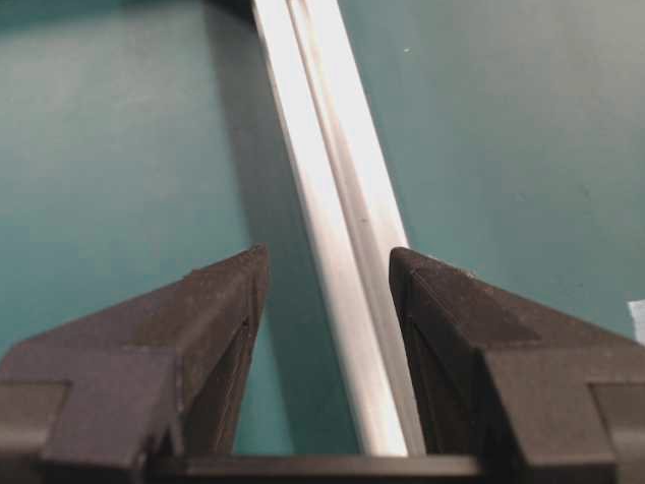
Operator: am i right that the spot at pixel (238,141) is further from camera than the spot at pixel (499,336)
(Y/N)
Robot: Y
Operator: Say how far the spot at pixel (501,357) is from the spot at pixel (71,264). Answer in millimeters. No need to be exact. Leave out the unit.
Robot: 193
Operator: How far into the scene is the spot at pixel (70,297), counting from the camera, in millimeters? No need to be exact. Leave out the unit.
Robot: 229
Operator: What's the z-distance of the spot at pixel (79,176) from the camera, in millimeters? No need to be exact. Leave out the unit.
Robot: 245
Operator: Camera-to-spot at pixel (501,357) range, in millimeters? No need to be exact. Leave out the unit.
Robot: 77
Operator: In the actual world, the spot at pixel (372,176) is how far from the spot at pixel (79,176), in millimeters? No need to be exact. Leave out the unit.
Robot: 113
